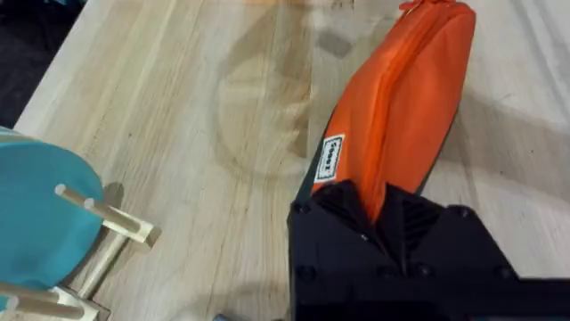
Operator: Work out how far point 14,273 is from the camera's viewpoint. In mm, please.
Robot: The camera is 216 millimetres from point 14,273.
Operator: Between point 345,155 and point 247,236, what's closest to the camera?
Robot: The nearer one is point 345,155.
Operator: I want to know how far point 226,176 is from the camera. In mm, please.
Robot: Roughly 288 millimetres from the viewpoint.
Operator: Estimate the depth separation of point 128,99 relative to point 459,151. In mm, please.
Robot: Roughly 72 millimetres.
